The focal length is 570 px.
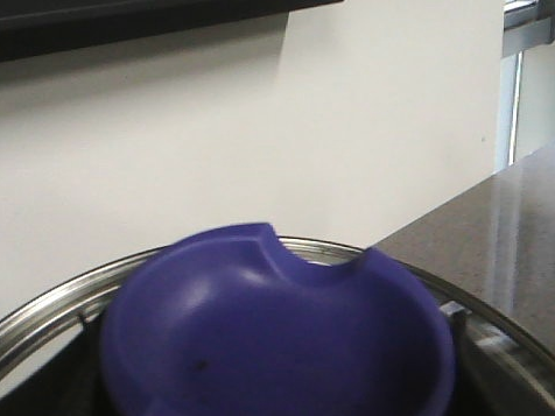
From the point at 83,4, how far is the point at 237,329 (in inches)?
10.41

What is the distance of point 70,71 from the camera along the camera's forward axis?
1.277 feet

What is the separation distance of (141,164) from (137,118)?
37mm

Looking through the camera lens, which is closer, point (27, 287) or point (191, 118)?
point (27, 287)

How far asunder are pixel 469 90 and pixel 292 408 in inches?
26.99

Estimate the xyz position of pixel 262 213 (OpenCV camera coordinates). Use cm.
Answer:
(-1.4, 0.6, 55.0)

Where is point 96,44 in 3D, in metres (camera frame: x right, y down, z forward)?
(-0.105, -0.095, 0.331)

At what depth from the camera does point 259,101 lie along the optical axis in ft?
1.66

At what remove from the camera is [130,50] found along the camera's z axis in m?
0.41

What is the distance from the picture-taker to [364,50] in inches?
22.60

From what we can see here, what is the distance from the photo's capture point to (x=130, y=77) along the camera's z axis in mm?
419

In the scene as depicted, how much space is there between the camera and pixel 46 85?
1.252 feet

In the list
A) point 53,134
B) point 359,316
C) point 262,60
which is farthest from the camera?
point 262,60

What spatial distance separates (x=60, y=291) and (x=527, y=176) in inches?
31.34

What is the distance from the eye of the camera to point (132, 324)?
10.9cm

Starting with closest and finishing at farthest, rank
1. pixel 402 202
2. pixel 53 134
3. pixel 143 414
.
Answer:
pixel 143 414 < pixel 53 134 < pixel 402 202

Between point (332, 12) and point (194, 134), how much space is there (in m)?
0.18

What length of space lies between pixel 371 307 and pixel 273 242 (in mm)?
26

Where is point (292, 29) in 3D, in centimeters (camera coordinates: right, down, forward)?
(1.3, -15.9, 50.6)

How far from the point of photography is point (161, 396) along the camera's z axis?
0.334ft

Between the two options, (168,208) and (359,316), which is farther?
(168,208)

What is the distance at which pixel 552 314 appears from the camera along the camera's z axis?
0.57 meters

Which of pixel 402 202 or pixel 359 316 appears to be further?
pixel 402 202
